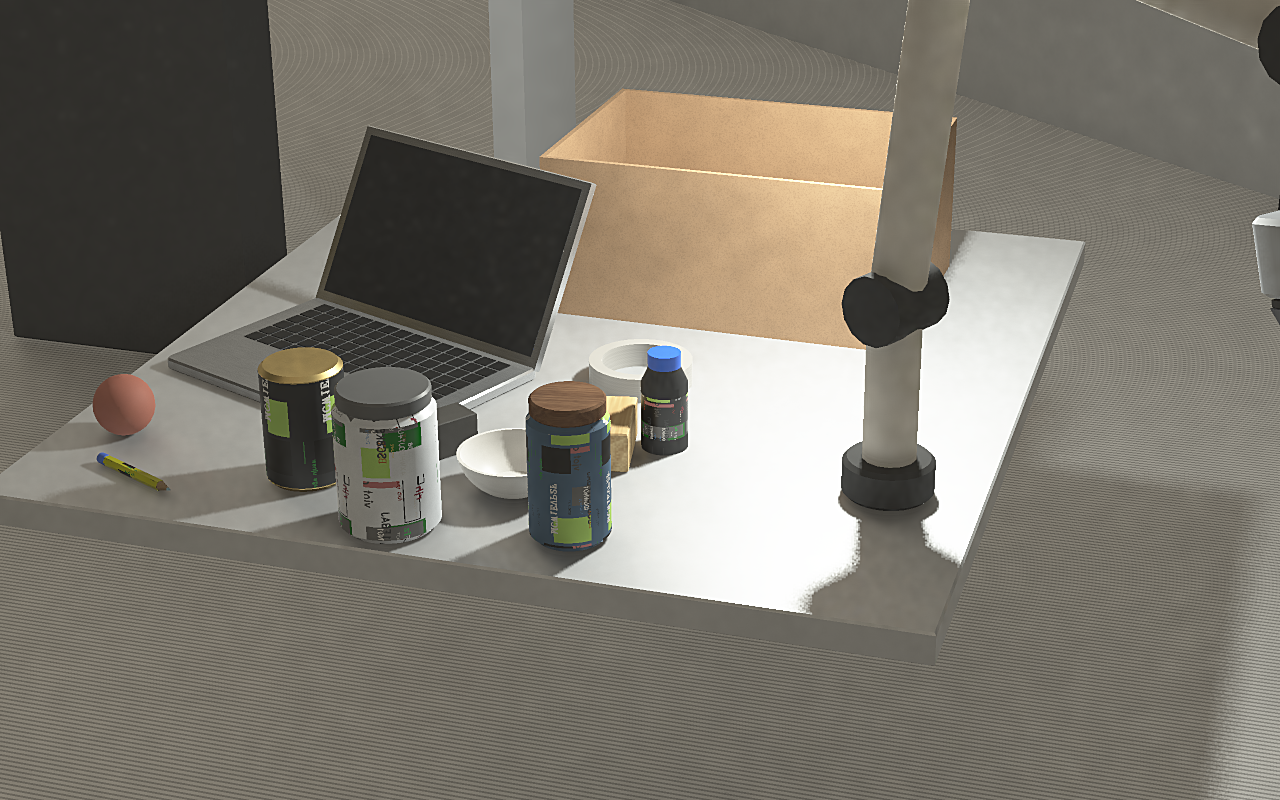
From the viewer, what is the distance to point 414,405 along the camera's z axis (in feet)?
5.921

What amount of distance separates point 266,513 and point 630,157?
2.533 feet

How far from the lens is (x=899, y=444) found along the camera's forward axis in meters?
1.883

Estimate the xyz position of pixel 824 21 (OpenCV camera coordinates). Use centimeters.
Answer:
(46.5, -95.5, 555.9)

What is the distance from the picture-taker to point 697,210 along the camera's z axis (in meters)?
2.218

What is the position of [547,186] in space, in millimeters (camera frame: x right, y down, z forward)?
(-91, -211, 2177)

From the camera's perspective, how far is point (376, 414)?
179.5 centimetres

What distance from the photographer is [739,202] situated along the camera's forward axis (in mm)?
2200

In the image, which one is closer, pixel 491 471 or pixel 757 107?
pixel 491 471

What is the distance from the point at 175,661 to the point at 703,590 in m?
1.302

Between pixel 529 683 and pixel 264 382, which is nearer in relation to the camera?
pixel 264 382

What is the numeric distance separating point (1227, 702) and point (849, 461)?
1076mm

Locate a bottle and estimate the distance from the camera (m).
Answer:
(664, 403), 1.977 m

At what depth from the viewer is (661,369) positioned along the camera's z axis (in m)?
1.971

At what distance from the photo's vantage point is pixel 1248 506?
325.8 cm

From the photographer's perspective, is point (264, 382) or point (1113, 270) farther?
point (1113, 270)

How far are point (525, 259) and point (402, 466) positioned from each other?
0.421 m

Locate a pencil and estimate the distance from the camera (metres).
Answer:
(132, 472), 1.957 metres

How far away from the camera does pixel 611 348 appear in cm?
216.6
